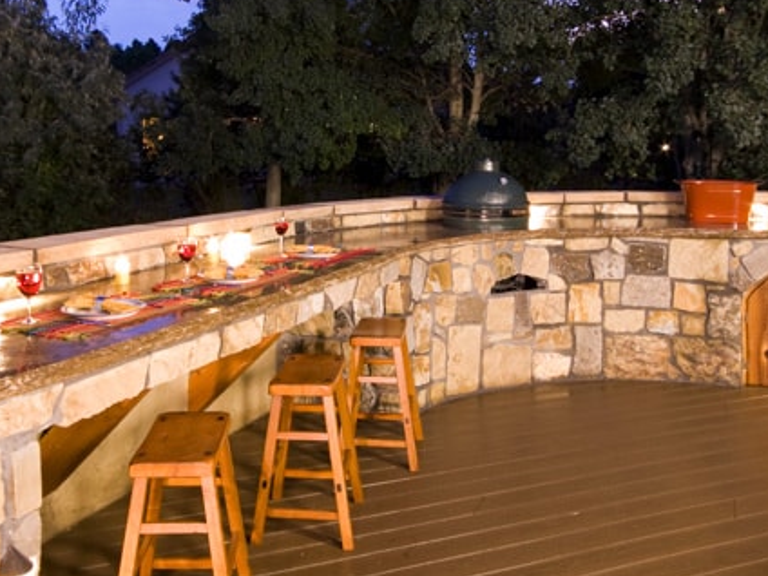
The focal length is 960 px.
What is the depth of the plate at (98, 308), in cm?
293.5
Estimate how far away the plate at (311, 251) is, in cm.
437.5
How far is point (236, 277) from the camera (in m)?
3.631
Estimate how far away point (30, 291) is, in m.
2.777
